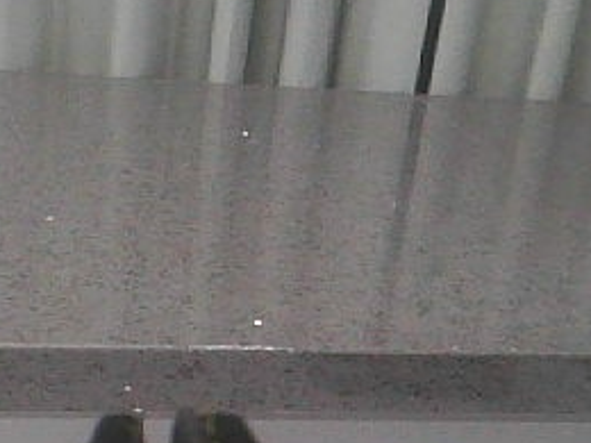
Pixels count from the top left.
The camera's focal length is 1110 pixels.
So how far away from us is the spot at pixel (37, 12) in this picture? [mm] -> 1163 millimetres.
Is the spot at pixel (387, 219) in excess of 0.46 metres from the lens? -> Yes.
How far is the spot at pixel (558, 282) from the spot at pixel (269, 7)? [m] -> Looks like 0.587 metres.
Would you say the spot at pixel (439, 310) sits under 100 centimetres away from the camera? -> Yes.
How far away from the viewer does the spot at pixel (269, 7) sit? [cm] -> Looks like 123.4 centimetres.
